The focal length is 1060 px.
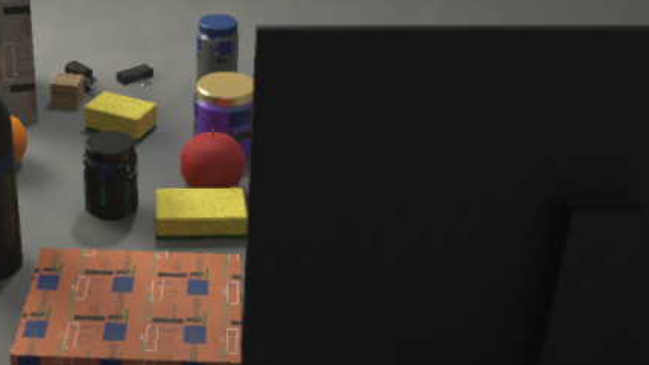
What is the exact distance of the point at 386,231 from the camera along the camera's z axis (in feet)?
2.790

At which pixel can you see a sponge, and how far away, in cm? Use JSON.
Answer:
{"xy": [199, 213], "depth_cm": 125.3}

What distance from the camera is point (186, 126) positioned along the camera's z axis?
1.508 m

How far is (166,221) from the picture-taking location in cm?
124.0

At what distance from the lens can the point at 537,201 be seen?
2.806 feet

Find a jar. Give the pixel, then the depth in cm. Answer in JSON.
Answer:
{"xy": [110, 175], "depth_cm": 124.3}

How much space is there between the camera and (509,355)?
0.933m

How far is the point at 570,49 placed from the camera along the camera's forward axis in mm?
791

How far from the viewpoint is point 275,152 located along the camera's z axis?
2.624 feet

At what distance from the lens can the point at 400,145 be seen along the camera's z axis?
0.812 meters
